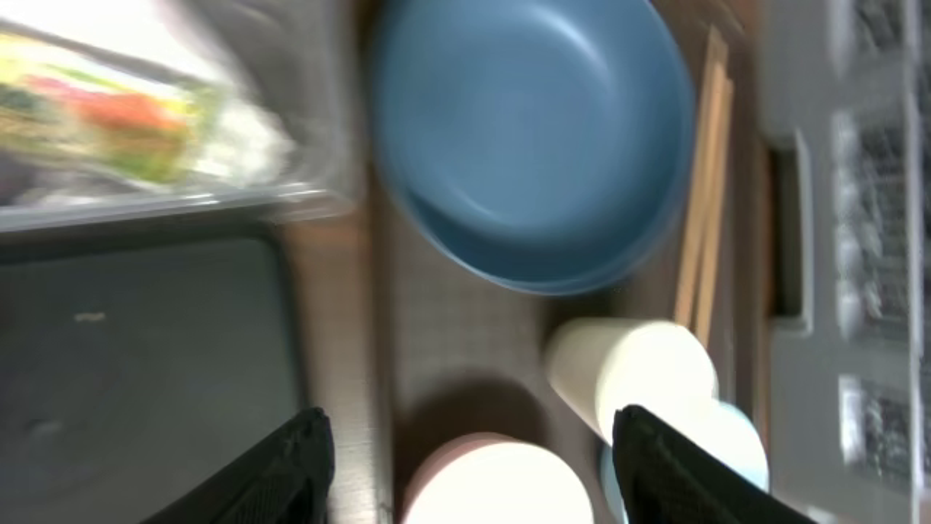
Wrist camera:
Input: gripper cam: up or down to line up with the dark blue plate at (x=534, y=96)?
Output: Up, as the camera sees it.
Input: The dark blue plate at (x=534, y=96) is to the right of the end effector, true?
Output: Yep.
